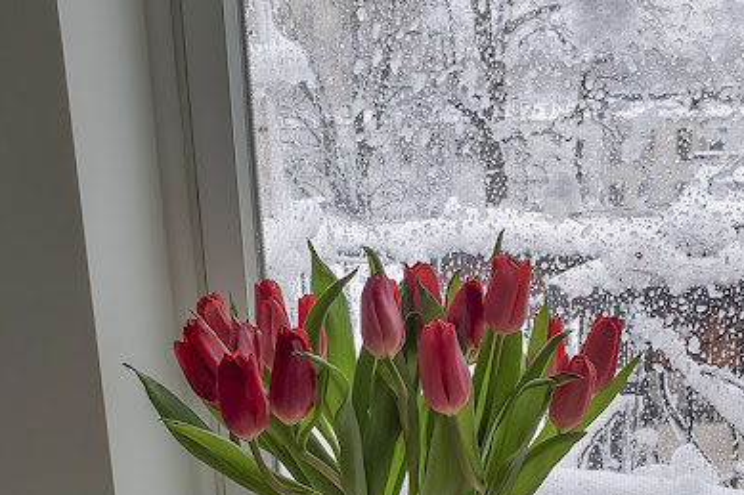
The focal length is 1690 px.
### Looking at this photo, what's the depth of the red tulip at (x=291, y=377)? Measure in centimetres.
101.9 cm.

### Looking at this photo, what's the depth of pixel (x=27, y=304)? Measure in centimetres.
116.1 cm.

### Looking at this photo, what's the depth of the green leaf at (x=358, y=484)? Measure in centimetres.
106.7 cm.

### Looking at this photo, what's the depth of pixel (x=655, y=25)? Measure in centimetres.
116.1 cm.

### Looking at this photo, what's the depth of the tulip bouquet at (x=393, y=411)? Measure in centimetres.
108.2 cm.

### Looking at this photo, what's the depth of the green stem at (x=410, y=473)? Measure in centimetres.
109.6 cm.

